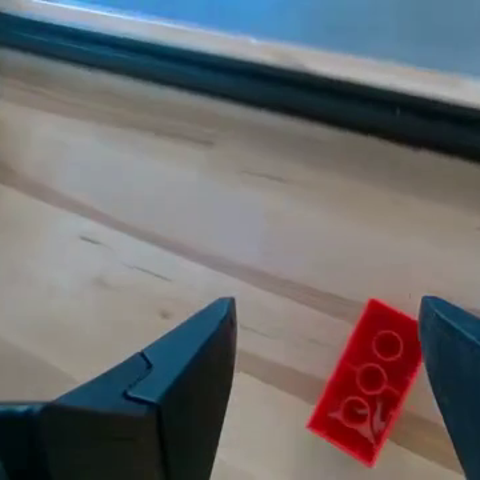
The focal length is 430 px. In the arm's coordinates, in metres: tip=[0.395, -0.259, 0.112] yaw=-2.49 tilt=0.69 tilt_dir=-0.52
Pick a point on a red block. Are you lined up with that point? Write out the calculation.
Red block: pixel (358, 408)
Where the gripper would land if lowered straight down: (375, 335)
Offset right in the image: about -0.009 m
Offset up in the image: about -0.031 m
Image right, in the arm's axes = (cos(yaw), sin(yaw)) = (cos(-2.49), sin(-2.49)) = (-0.795, -0.606)
Image up, in the arm's axes = (-sin(yaw), cos(yaw)) = (0.606, -0.795)
Move = offset right * image right + offset up * image up = -0.009 * (-0.795, -0.606) + (-0.031) * (0.606, -0.795) = (-0.012, 0.030) m
Target = tip + move = (0.395, -0.259) + (-0.012, 0.030) = (0.383, -0.229) m
Length of the move = sqrt((-0.012)^2 + 0.030^2) = 0.032 m
Lined up (within 0.02 m)? 0.032 >= 0.02, so no
